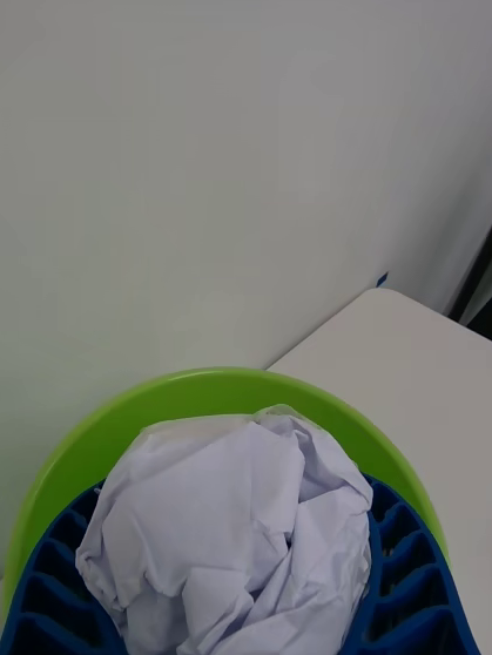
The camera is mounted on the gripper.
Calculate the distance from point (484, 521) to point (130, 241). [inches]
15.5 inches

Kindly provide the distance between the crumpled white trash at (233, 542) and point (153, 139). [inches]
9.1 inches

What is the distance between the camera and point (65, 217)? [inches]
9.5 inches

